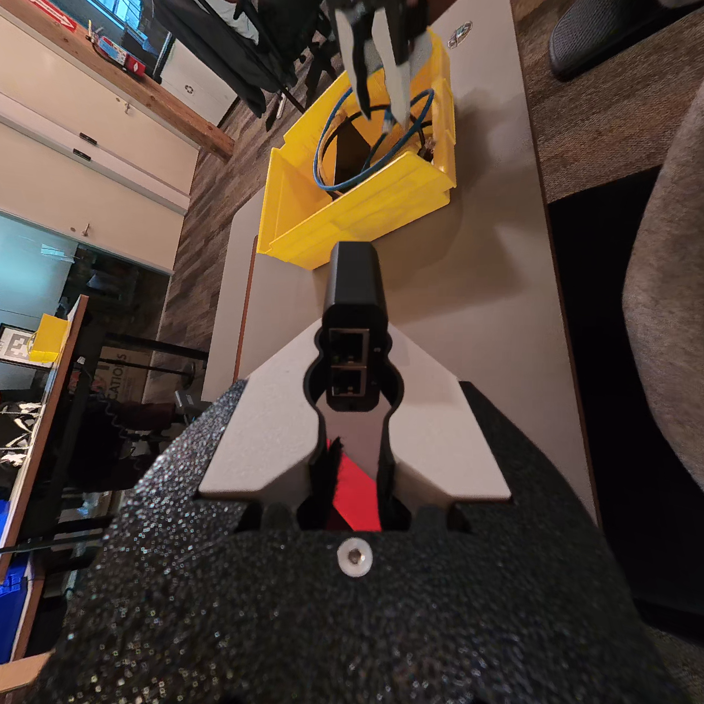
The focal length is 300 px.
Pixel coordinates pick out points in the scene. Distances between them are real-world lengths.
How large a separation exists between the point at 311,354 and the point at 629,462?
0.302 m

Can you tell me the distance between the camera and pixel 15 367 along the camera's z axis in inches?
108.02

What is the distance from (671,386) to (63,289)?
4453 millimetres

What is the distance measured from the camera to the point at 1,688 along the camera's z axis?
36.8cm

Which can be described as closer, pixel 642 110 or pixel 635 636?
pixel 635 636

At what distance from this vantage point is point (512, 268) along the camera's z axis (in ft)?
0.966

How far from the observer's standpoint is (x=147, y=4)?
11.578ft

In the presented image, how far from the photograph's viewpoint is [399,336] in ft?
0.387

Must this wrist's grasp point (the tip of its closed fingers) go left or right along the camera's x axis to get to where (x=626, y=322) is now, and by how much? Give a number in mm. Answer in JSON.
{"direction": "right", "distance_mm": 235}

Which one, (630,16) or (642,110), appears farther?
(642,110)

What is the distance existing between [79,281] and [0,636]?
3.251m

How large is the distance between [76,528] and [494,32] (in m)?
2.398

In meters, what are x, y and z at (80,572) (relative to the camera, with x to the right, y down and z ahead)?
(-2.384, 1.939, 2.597)

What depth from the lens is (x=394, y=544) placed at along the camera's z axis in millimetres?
51

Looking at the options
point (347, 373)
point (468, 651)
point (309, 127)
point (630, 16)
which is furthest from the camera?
point (309, 127)

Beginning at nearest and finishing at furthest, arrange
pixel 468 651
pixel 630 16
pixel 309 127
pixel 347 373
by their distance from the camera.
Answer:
pixel 468 651 < pixel 347 373 < pixel 630 16 < pixel 309 127

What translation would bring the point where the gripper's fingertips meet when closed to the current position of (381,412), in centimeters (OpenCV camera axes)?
(3.6, 8.9, 20.9)

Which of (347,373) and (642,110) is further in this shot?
(642,110)

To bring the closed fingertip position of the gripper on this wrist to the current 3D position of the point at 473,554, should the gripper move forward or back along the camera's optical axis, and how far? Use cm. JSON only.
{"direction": "back", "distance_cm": 10.2}

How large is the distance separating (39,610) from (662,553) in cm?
205.5

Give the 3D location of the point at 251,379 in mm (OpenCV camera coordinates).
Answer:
(-32, 9, 94)

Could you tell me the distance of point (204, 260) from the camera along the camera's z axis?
10.311ft

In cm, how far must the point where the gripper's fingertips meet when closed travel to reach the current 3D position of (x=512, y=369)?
19.4

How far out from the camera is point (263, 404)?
8.5 centimetres

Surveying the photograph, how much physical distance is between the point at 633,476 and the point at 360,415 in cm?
26.2

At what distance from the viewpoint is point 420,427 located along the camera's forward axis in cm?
7.9

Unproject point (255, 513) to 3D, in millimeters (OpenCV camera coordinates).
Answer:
(-21, 34, 63)
